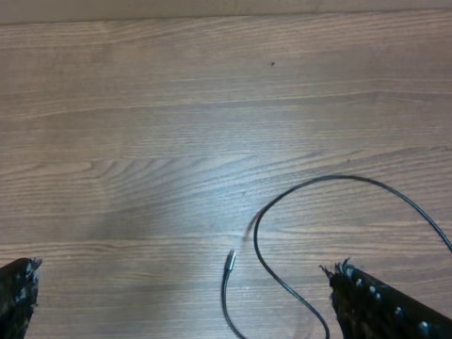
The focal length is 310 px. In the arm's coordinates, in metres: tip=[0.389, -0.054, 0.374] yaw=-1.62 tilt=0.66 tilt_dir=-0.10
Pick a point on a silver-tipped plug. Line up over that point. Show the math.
Silver-tipped plug: pixel (229, 266)
Where the gripper would land: (178, 243)
Gap right in the image ≈ 0.077 m
Gap up in the image ≈ -0.034 m
Image right, in the arm's axes = (cos(yaw), sin(yaw)) = (cos(-1.62), sin(-1.62)) = (-0.049, -0.999)
Image up, in the arm's axes = (-sin(yaw), cos(yaw)) = (0.999, -0.049)
Move = gap right × image right + gap up × image up = 0.077 × (-0.049, -0.999) + (-0.034) × (0.999, -0.049) = (-0.038, -0.075) m
Goal = tip + move = (0.389, -0.054) + (-0.038, -0.075) = (0.351, -0.129) m
Length of the move = √((-0.038)² + (-0.075)²) = 0.084 m
Lined up before the move (within 0.02 m)? 0.084 ≥ 0.02, so no
